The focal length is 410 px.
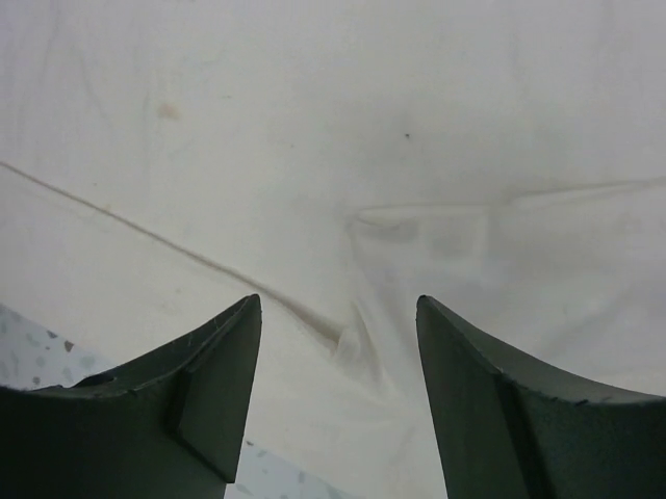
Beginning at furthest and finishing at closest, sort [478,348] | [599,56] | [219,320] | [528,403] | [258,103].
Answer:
[258,103], [599,56], [219,320], [478,348], [528,403]

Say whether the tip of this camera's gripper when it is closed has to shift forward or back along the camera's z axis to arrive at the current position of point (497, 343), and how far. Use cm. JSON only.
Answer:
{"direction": "back", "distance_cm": 5.2}

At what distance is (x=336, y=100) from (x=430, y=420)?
0.198 meters

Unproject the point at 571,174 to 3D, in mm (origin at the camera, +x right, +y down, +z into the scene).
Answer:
(112, -40, 198)

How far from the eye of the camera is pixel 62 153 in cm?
31.1

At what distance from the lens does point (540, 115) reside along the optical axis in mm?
198

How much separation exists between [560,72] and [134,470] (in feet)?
0.729

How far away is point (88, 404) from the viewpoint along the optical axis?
4.8cm

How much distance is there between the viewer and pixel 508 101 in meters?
0.201

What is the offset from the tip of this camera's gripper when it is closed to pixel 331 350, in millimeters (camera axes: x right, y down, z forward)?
(-5, 43, 113)

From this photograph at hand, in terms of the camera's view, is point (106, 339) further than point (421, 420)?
Yes

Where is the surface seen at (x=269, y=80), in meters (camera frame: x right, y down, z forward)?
(-0.043, -0.104, 0.242)

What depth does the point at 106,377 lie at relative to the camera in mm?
76

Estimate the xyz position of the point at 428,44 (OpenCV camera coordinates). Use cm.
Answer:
(4.5, -10.9, 20.9)

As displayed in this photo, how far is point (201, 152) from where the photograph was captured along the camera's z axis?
10.56 inches

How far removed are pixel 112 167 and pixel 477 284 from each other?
0.866 ft

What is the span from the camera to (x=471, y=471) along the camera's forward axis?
87mm

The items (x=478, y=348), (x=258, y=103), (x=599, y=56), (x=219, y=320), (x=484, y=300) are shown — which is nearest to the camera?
(x=478, y=348)

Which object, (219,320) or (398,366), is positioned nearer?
(219,320)

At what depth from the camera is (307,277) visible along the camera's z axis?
25.8 cm

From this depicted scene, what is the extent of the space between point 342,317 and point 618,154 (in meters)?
0.168

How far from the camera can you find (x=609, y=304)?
0.203m

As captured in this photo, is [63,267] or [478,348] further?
[63,267]

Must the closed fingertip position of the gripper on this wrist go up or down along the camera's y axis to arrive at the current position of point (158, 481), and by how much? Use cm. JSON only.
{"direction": "down", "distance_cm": 2.2}

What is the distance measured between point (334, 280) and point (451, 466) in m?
0.157

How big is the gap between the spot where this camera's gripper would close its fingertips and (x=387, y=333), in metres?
0.106

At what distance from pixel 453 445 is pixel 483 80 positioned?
0.175 meters
